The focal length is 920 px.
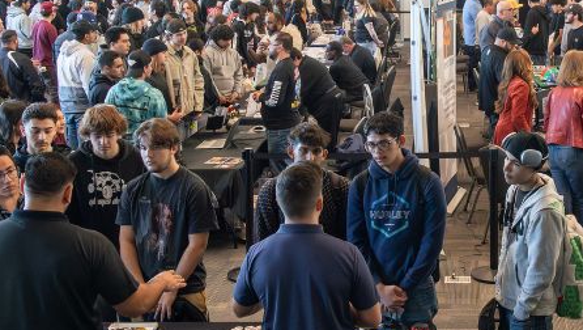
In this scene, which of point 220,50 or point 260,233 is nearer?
point 260,233

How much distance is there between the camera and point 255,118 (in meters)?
7.78

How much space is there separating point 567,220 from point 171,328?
159 cm

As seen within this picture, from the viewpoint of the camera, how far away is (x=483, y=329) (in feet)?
11.7

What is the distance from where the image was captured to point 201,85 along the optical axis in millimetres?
7784

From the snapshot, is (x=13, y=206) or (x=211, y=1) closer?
(x=13, y=206)

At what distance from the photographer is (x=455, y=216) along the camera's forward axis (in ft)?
23.4

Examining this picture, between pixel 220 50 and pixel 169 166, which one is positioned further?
pixel 220 50

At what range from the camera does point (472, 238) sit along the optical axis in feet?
21.7

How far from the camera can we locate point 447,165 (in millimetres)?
6828

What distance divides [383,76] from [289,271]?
303 inches

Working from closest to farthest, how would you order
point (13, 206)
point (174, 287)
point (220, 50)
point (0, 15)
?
point (174, 287)
point (13, 206)
point (220, 50)
point (0, 15)

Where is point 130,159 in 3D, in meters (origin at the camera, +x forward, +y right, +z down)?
(4.33, -0.72, -0.03)

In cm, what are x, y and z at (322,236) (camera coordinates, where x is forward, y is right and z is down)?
(275, 9, 21)

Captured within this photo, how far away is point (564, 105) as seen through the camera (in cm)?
553

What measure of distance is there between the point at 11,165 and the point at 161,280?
1.03m

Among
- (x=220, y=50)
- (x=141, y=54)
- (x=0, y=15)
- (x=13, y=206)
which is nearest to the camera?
(x=13, y=206)

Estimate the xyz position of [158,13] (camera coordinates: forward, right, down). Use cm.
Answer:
(1040, -145, -168)

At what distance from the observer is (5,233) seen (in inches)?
111

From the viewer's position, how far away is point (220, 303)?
572cm

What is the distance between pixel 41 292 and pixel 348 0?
1429 cm

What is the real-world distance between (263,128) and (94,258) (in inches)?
191

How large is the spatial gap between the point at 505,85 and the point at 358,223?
10.3ft
